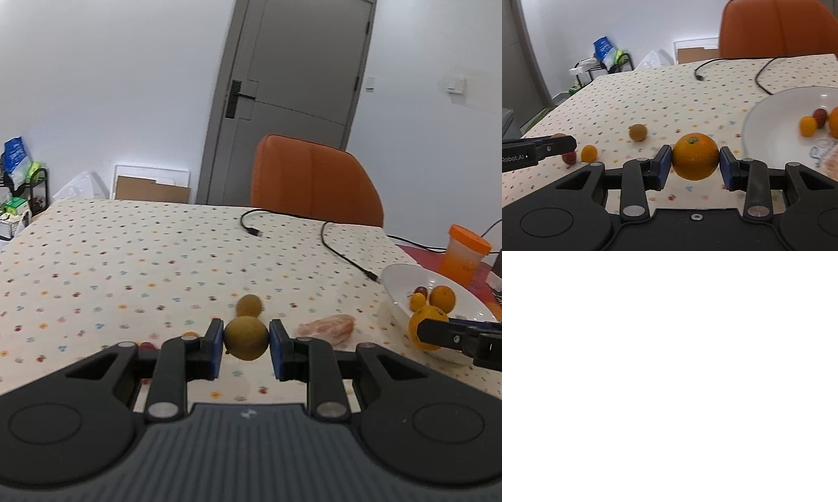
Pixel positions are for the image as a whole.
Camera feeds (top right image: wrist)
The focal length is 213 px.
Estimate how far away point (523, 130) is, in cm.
195.8
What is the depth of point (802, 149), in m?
0.225
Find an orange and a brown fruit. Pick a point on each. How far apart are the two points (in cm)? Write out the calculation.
Orange: pixel (695, 157), depth ≈ 12.5 cm
Brown fruit: pixel (637, 132), depth ≈ 29.8 cm
Difference in the image plane ≈ 8.6 cm
Depth difference = 29.8 − 12.5 = 17.3 cm
Distance = √(difference in the image plane² + depth difference²) = √(8.6² + 17.3²) = 19.3 cm
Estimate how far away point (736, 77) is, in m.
0.440
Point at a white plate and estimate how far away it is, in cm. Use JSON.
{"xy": [773, 136], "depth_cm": 24.5}
